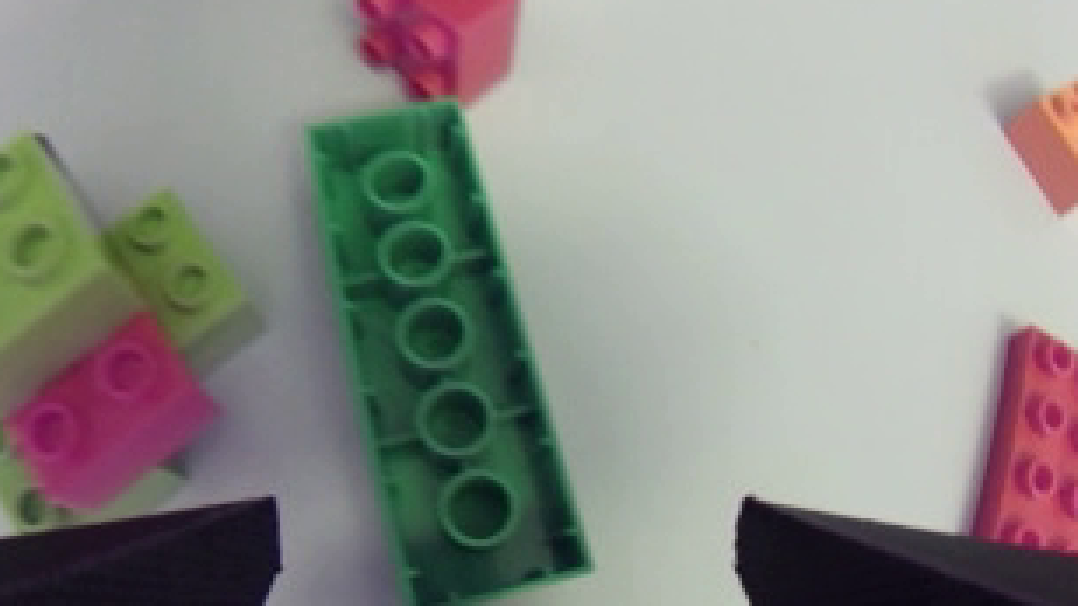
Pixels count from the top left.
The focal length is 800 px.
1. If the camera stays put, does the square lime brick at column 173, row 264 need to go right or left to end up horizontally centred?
right
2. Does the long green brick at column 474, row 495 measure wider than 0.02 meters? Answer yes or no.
yes
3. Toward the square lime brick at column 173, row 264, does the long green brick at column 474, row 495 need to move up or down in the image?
up
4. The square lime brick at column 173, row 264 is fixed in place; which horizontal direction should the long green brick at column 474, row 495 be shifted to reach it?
left
